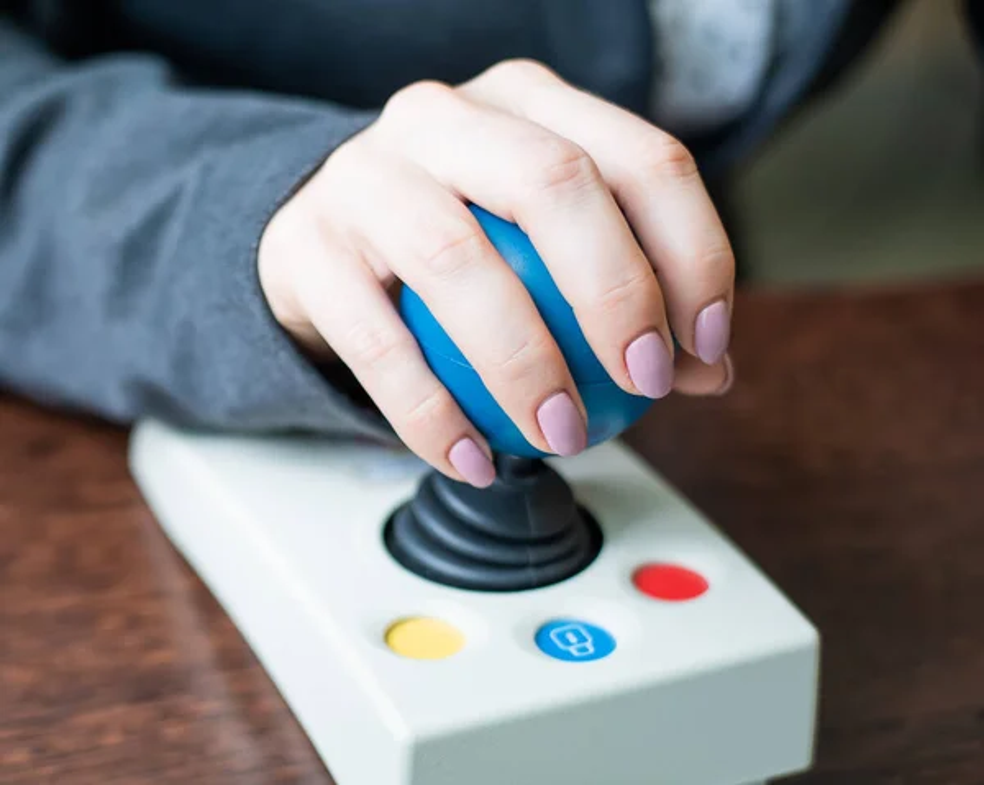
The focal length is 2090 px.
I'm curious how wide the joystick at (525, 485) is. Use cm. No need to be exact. 5
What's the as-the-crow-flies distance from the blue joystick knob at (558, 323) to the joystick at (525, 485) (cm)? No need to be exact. 6
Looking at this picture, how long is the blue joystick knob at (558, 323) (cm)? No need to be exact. 6
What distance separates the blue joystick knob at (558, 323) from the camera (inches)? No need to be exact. 19
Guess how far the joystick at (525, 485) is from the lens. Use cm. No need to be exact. 54
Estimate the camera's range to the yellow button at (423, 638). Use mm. 508
